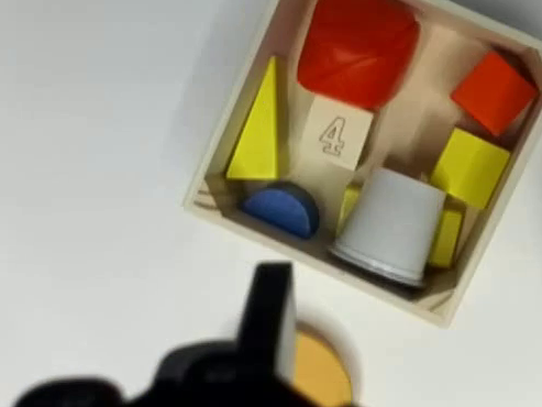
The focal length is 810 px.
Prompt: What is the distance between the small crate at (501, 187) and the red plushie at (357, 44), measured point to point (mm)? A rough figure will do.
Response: 91 mm.

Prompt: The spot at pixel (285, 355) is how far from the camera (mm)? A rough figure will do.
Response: 137 mm.

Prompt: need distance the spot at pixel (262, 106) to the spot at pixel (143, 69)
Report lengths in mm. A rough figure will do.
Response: 78 mm.

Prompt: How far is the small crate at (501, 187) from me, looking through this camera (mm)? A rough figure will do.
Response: 349 mm.

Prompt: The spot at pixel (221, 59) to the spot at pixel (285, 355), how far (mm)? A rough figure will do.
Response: 303 mm.

